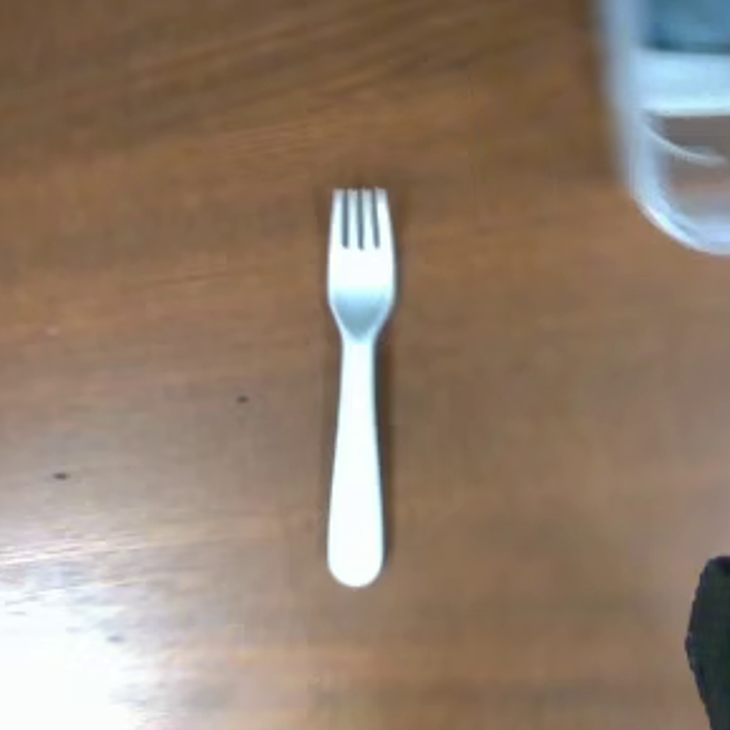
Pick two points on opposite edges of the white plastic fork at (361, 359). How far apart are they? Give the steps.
Physical span ~ 16.0 cm
Endpoints: (361, 190), (361, 585)
Apparent span = 585 - 190 = 395 px
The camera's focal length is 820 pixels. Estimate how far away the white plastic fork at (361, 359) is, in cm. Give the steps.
Distance from the camera = focal length * physical span / apparent span = 820 * 16.0 / 395 = 33.2 cm
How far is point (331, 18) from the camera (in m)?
0.308
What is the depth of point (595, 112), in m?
0.295
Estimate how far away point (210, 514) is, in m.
0.349
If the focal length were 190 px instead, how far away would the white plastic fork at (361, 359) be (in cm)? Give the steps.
Distance from the camera = focal length * physical span / apparent span = 190 * 16.0 / 395 = 7.7 cm
